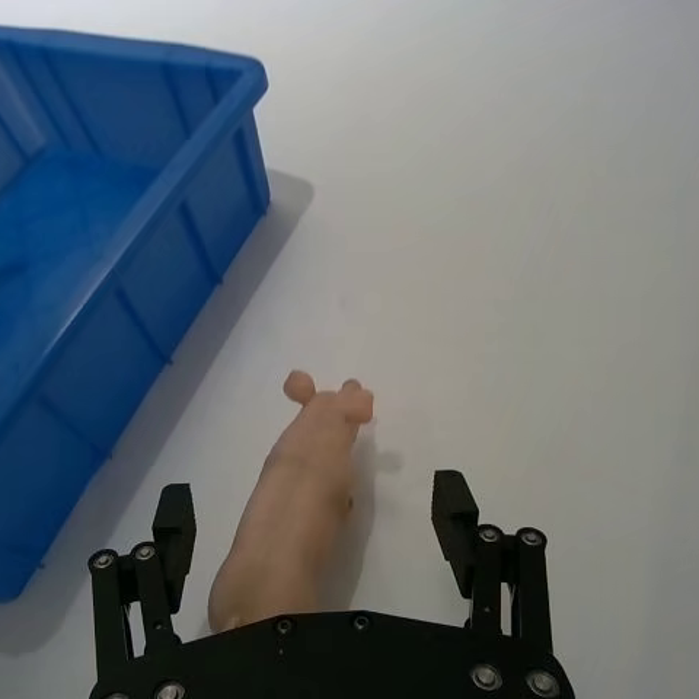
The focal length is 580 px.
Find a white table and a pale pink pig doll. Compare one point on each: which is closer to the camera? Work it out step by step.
White table: pixel (562, 217), depth ≈ 27.0 cm
Pale pink pig doll: pixel (302, 475), depth ≈ 16.9 cm
Comparison: 16.9 < 27.0
Answer: pale pink pig doll
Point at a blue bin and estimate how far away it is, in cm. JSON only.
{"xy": [197, 204], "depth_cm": 23.5}
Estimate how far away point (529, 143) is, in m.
0.298
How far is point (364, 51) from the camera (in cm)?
36.3
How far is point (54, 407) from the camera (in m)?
0.193
